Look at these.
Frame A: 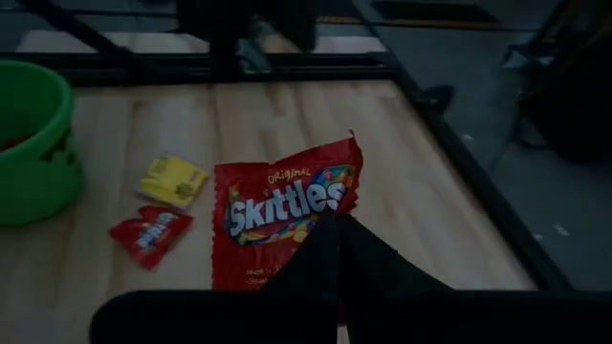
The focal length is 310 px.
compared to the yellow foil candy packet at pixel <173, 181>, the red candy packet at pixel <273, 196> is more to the right in this shot.
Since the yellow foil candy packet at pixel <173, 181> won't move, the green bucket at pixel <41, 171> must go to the right in the image to meet it.
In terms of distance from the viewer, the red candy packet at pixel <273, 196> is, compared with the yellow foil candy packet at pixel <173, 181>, closer.
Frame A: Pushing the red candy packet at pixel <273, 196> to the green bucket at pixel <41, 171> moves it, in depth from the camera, farther
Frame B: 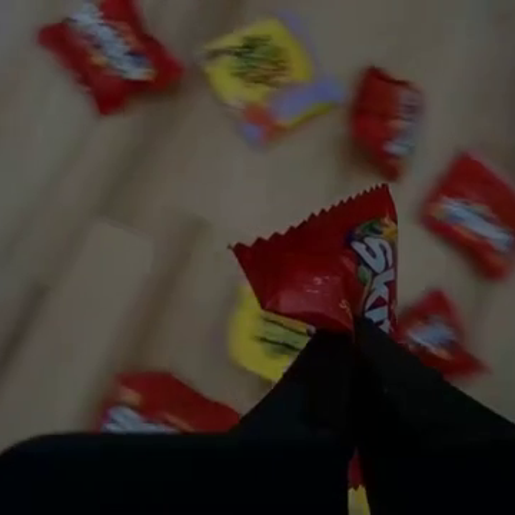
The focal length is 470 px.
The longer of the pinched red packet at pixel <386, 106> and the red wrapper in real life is the pinched red packet.
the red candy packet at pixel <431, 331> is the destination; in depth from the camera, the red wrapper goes farther
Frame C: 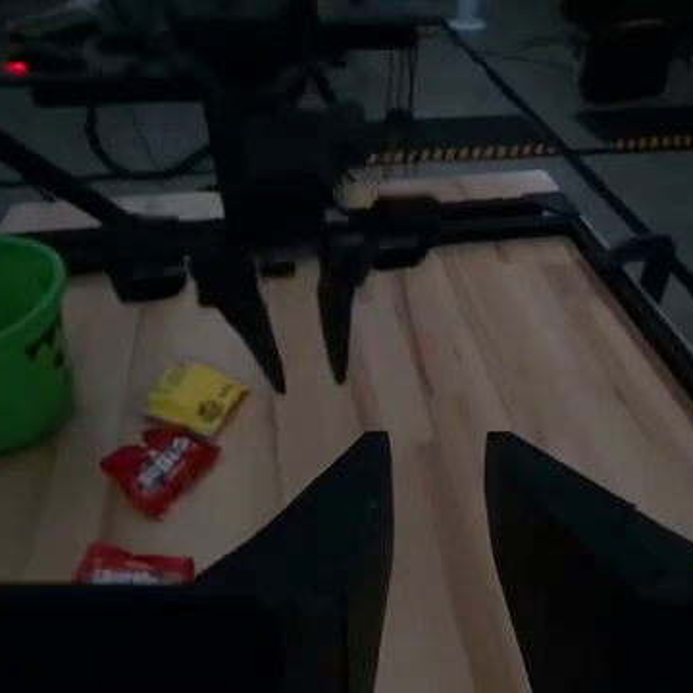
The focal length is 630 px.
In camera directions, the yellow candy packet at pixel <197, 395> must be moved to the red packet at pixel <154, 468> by 0.014 m to the left, 0.053 m down and 0.066 m back.
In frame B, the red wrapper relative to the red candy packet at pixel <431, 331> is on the left.
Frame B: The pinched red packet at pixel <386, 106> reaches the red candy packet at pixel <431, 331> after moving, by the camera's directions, 0.027 m to the right, 0.155 m down and 0.017 m back.
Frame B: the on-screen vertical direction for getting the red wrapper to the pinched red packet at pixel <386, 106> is up
